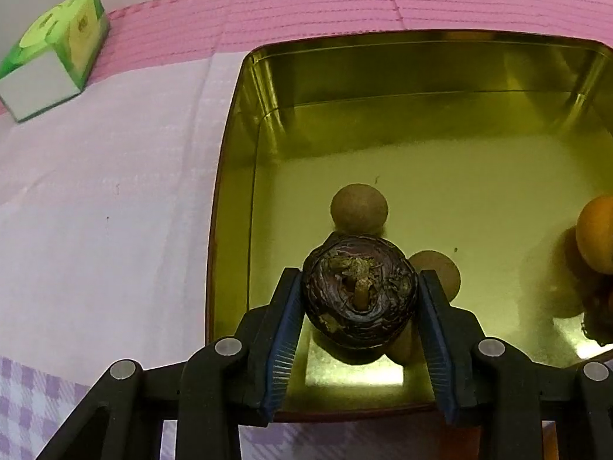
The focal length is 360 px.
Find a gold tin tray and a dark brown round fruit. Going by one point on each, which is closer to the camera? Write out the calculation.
Gold tin tray: at (488, 138), depth: about 20.4 cm
Dark brown round fruit: at (361, 284), depth: about 10.6 cm
Depths: 10.6 < 20.4
Closer: dark brown round fruit
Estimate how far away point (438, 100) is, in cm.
22.3
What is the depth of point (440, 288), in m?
0.10
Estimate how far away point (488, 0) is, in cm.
31.1
